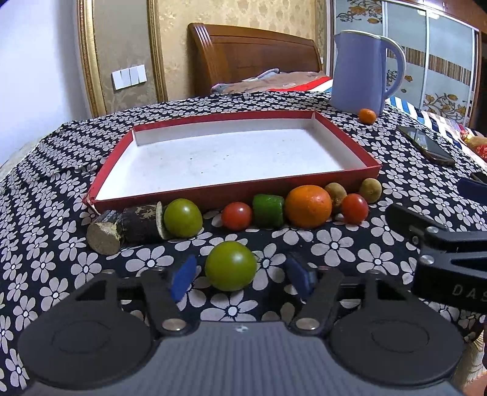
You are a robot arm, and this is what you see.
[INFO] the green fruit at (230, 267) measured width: 3.3 centimeters
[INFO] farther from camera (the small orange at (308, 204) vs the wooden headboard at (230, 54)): The wooden headboard
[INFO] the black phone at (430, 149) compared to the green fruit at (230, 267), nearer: The green fruit
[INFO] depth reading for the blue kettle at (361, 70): 45.0 centimeters
